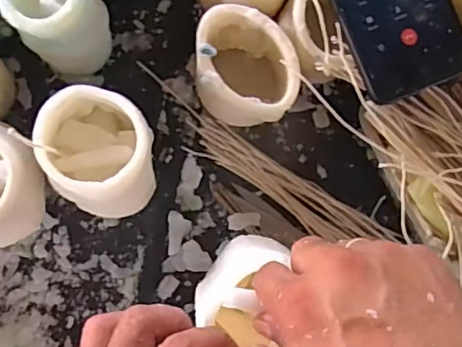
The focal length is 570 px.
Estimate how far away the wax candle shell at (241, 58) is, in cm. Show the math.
Opposite edges: (246, 6), (246, 127)
Real size ≈ 8.6 cm
Size in the image = 127 − 6 = 121 px
Depth = focal length × real size / size in the image = 570 × 8.6 / 121 = 40.5 cm
